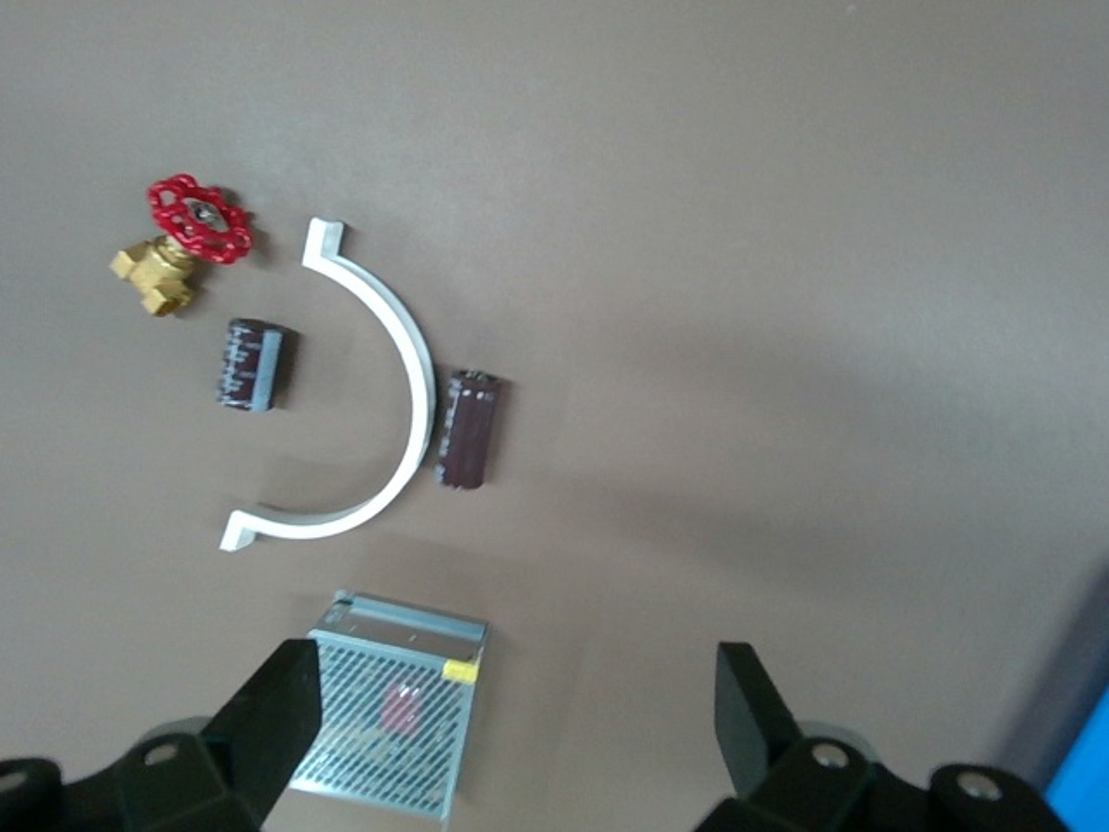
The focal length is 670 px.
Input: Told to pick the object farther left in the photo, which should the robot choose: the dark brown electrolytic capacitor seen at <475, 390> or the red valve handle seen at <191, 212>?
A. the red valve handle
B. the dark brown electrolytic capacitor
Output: A.
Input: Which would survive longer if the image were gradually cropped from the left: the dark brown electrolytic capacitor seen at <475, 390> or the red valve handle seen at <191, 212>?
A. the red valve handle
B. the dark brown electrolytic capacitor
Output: B.
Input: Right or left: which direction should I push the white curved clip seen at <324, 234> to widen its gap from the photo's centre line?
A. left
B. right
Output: A.
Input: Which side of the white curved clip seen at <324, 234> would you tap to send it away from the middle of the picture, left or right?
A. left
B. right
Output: B.
